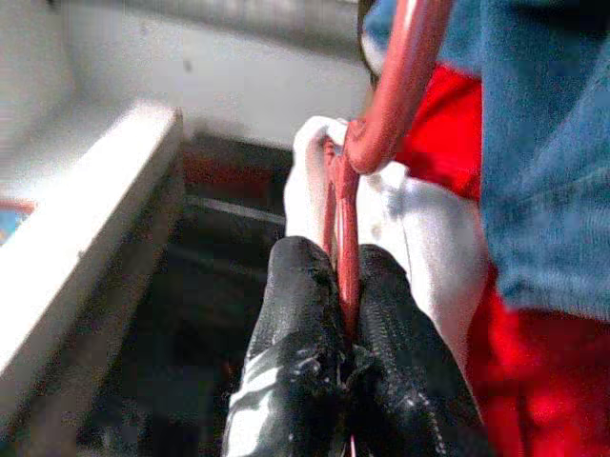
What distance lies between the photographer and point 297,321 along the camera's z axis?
0.063m

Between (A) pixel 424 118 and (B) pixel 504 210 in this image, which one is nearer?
(B) pixel 504 210

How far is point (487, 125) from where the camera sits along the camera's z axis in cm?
15.7

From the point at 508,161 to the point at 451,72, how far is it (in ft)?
0.287

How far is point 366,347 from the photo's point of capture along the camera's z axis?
0.210ft

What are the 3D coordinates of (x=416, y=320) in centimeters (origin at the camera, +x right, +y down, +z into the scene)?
(1.9, 1.7, 6.6)

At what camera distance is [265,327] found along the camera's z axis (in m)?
0.064

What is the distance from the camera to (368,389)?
60 mm

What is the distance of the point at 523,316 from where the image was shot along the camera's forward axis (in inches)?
6.15

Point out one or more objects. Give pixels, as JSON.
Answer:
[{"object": "red wire", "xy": [391, 95]}]

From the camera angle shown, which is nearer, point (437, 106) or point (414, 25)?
point (414, 25)

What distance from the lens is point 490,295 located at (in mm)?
168

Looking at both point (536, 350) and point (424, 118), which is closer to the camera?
point (536, 350)

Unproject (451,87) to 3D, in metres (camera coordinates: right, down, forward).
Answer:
(0.077, -0.073, 0.204)

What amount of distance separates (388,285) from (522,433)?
128 millimetres

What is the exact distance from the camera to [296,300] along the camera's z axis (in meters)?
0.067

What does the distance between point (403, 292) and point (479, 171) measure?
0.409 feet
